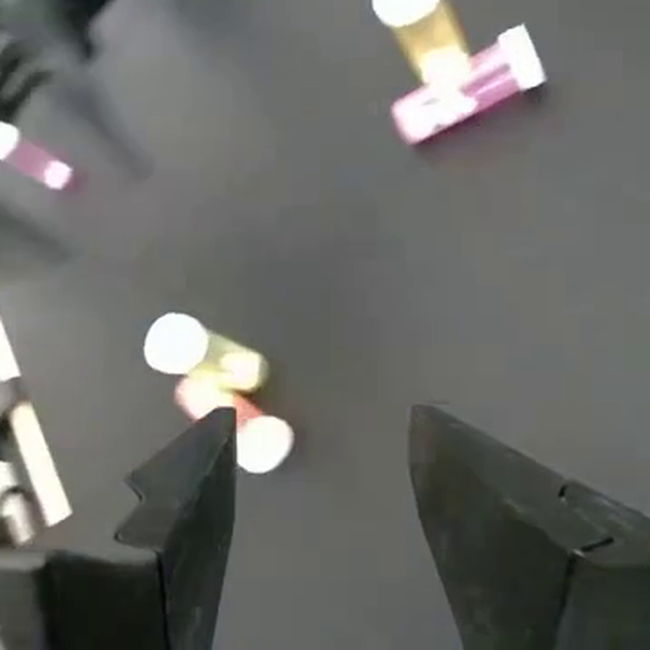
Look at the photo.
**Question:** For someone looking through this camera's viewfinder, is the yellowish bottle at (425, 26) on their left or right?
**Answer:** right

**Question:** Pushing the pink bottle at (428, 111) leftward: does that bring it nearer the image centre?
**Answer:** yes

